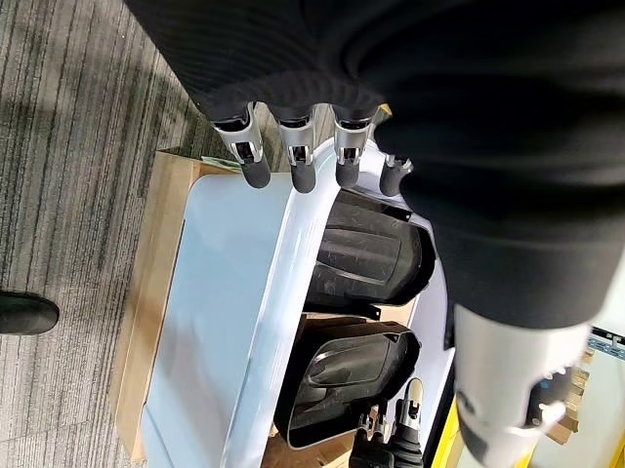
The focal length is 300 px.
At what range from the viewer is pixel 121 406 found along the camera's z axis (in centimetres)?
54.1

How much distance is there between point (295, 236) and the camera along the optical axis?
20.3 centimetres

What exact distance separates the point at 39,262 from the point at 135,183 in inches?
7.68

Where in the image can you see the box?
[226,323]

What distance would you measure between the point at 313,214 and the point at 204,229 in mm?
222

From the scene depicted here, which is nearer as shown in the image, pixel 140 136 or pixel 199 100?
pixel 199 100

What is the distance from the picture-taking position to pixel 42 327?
19.90 inches

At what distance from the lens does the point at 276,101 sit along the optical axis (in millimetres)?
86

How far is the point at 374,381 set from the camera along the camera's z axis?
465 millimetres

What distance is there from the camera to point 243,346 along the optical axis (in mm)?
255

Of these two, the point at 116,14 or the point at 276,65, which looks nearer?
the point at 276,65

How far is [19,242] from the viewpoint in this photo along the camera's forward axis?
0.476 meters

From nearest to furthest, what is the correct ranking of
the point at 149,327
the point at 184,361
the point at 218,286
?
the point at 218,286 < the point at 184,361 < the point at 149,327

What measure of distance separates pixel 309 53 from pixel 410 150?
0.093ft

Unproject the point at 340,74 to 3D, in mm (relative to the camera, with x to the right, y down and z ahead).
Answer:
(5, -38, 66)

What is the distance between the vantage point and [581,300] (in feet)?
0.176

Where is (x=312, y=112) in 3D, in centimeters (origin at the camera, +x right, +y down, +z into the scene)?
(-0.3, -6.0, 13.3)

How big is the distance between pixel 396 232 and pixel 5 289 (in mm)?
613
